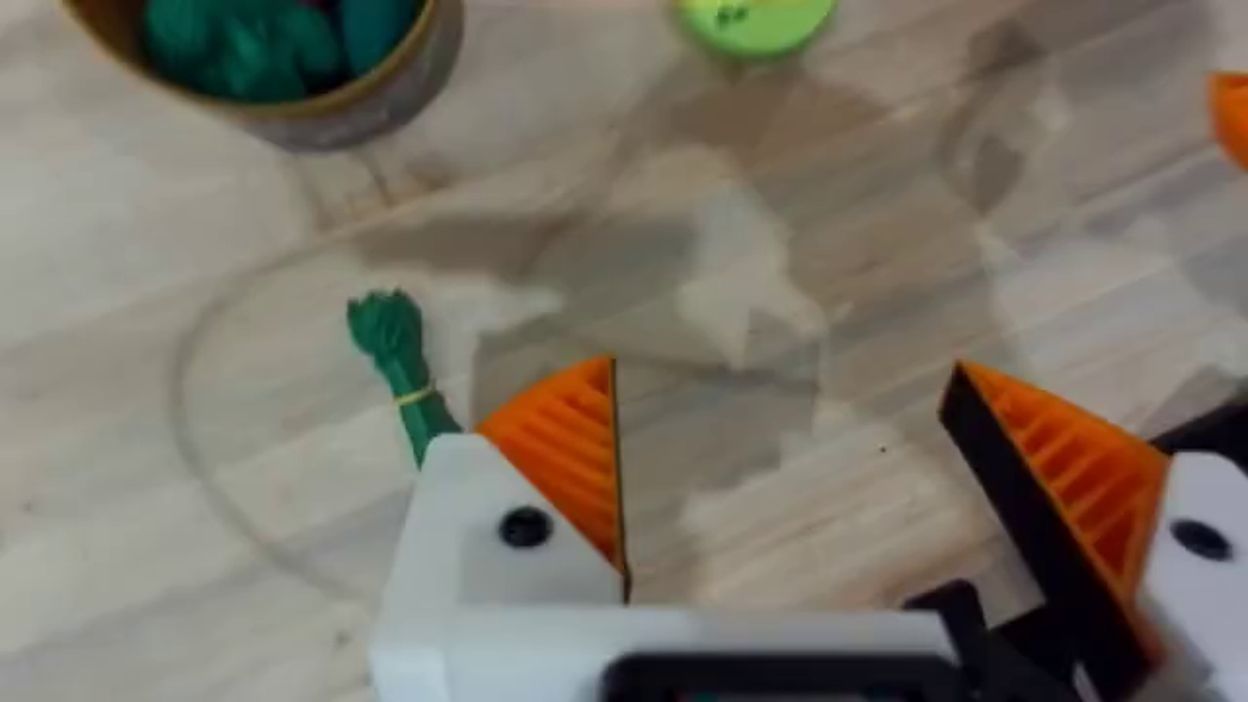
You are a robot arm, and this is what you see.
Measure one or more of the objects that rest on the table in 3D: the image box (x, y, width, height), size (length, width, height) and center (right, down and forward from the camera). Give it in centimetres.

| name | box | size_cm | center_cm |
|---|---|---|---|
| green thread bundle | [347, 291, 113, 177] | [8.1, 3.2, 2.3] | [-10.6, 0.9, 35.3] |

